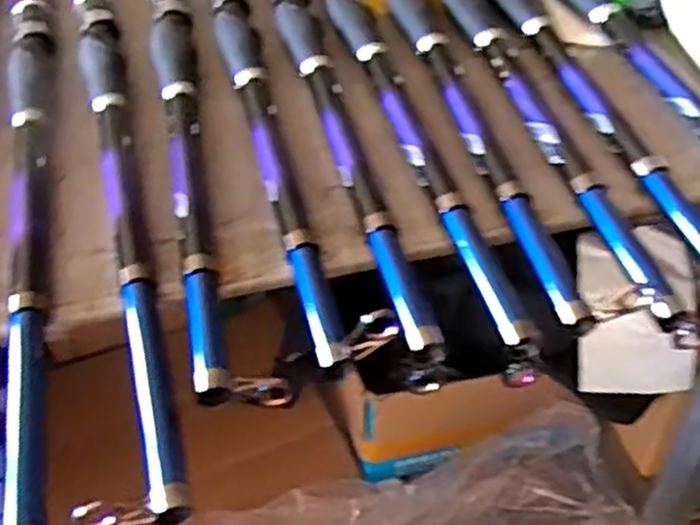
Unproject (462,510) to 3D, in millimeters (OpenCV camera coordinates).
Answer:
(144, 319, 1028)

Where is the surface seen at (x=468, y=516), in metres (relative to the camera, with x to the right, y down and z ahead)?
(0.153, 0.328, 1.034)

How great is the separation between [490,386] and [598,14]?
1.688 feet

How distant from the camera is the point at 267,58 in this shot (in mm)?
570

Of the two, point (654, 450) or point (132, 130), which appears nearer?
point (132, 130)

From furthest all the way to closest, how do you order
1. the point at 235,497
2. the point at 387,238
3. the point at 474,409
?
the point at 235,497, the point at 474,409, the point at 387,238

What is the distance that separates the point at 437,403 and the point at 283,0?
1.798 feet

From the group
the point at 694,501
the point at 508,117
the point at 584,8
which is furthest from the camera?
the point at 694,501

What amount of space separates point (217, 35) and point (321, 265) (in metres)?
0.243

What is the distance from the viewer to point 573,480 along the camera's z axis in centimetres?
107.4

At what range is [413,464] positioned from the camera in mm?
1048

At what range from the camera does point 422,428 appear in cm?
98.5

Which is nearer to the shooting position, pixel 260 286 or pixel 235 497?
pixel 260 286

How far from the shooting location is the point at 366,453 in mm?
1036

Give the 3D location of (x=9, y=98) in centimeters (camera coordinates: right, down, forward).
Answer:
(-24.4, -11.7, 54.3)

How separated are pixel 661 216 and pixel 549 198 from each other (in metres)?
0.063

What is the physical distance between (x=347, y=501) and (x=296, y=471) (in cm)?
15.8

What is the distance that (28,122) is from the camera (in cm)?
52.2

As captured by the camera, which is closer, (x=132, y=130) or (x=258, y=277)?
(x=258, y=277)

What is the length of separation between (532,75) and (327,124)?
0.154 metres

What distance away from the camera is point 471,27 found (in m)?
0.583

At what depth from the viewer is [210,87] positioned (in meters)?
0.558

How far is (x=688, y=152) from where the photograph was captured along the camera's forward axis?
0.495 meters
